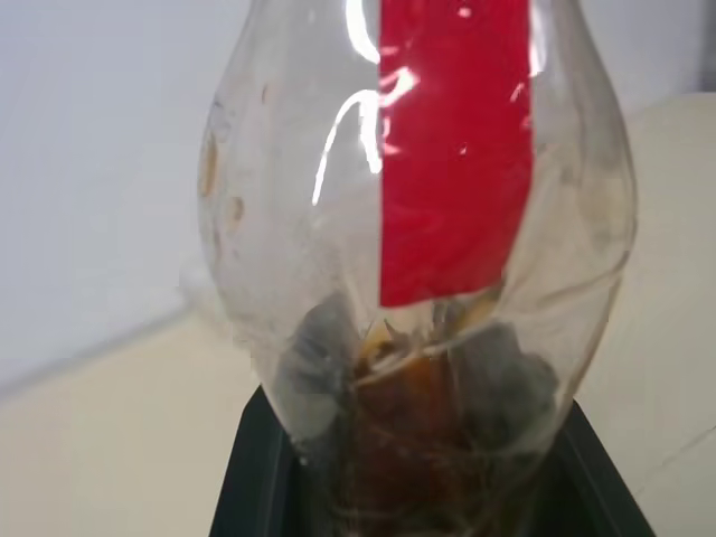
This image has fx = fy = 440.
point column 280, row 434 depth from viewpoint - 6.6 cm.
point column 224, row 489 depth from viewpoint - 6.3 cm.
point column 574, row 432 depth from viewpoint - 7.2 cm.
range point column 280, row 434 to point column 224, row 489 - 1.1 cm.
